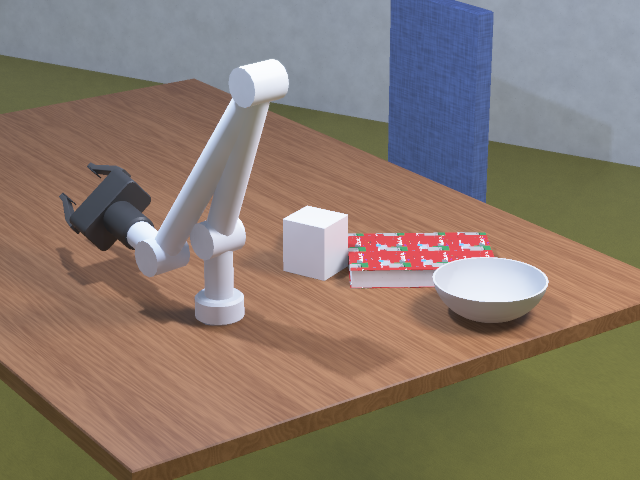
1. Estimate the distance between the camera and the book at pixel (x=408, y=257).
About 7.8 ft.
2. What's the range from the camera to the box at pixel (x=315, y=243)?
7.7 ft from the camera.
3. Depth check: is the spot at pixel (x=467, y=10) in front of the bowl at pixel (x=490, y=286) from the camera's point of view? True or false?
false
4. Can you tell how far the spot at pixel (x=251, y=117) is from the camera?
The spot at pixel (x=251, y=117) sits about 6.7 ft away.
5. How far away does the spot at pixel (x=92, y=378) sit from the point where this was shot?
About 6.8 ft.
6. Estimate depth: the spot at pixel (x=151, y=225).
It's roughly 7.5 ft from the lens.
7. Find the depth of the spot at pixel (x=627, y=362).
Roughly 11.5 ft.
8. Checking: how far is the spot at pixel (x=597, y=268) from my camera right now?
Depth: 7.9 ft.
